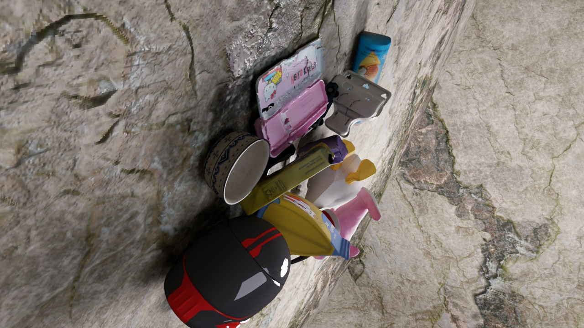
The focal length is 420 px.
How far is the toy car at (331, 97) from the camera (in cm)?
90.3
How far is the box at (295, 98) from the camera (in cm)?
73.7
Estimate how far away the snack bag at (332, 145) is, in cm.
92.8
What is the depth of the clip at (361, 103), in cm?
92.8
